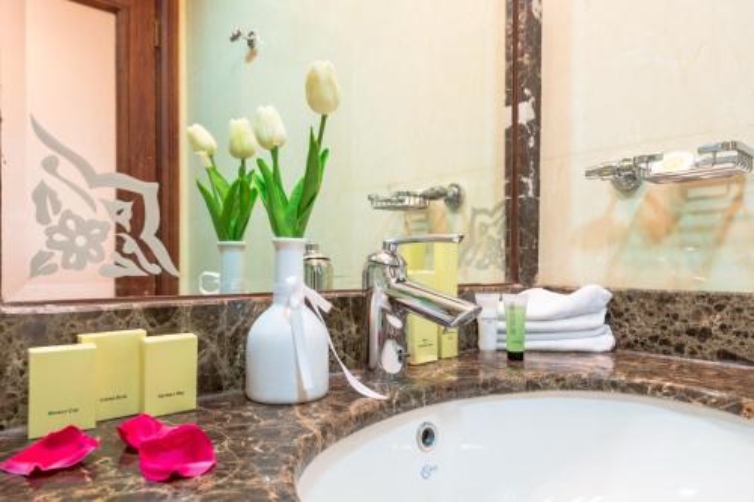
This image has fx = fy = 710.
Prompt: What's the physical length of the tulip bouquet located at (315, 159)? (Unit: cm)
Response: 18.3 centimetres.

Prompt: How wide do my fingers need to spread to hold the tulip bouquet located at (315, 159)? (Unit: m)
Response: 0.074 metres.

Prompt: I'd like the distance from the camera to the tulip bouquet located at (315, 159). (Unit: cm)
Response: 73.9 centimetres.

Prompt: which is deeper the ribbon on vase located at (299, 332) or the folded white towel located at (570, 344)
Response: The folded white towel.

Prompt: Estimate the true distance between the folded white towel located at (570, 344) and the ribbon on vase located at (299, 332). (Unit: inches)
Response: 16.2 inches.

